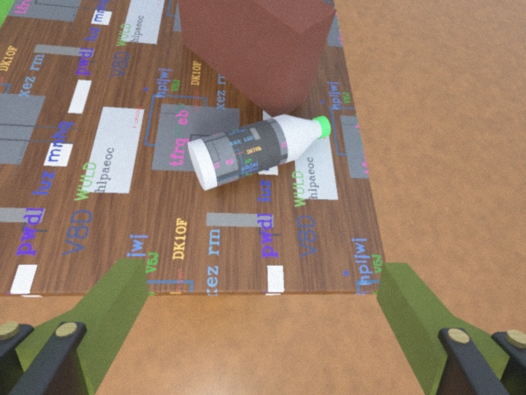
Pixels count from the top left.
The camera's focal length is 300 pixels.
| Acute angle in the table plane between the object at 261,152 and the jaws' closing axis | 26° |
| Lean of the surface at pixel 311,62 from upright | 0° |
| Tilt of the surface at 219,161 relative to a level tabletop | 35° |
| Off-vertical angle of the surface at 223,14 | 0° |
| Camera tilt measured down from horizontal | 63° |
